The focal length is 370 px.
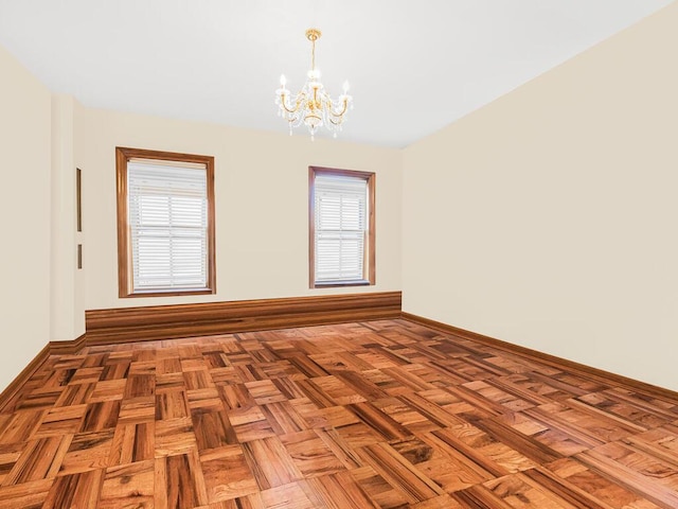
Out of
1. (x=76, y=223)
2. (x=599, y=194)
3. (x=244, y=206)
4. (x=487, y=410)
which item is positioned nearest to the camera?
(x=487, y=410)

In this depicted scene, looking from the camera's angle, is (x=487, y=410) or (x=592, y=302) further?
(x=592, y=302)

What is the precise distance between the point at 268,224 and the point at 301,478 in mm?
3786

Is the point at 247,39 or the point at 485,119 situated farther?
the point at 485,119

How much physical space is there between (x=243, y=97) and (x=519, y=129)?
2.97 meters

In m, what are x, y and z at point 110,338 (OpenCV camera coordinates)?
(-2.69, 0.99, 4.38)

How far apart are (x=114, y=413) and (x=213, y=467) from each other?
1.08 m

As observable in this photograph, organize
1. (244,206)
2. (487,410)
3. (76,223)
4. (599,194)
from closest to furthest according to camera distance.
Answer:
1. (487,410)
2. (599,194)
3. (76,223)
4. (244,206)

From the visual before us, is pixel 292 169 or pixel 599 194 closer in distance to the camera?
pixel 599 194

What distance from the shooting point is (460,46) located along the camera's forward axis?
3043 millimetres

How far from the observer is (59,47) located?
3014mm

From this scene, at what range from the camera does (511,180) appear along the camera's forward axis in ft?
13.3

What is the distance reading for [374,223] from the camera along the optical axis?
583 cm

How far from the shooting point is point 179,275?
4.79 meters

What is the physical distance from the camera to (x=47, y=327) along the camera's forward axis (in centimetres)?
374

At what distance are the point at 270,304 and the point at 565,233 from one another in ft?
11.8

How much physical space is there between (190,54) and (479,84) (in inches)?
108

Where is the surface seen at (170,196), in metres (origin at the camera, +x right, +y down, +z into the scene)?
(-2.15, -0.73, 4.73)

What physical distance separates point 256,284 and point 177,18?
10.6ft

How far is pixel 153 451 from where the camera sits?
200 centimetres

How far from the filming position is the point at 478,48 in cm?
307

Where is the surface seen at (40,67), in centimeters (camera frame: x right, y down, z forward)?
(-267, -167, 333)

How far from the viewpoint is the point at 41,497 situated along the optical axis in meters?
1.62
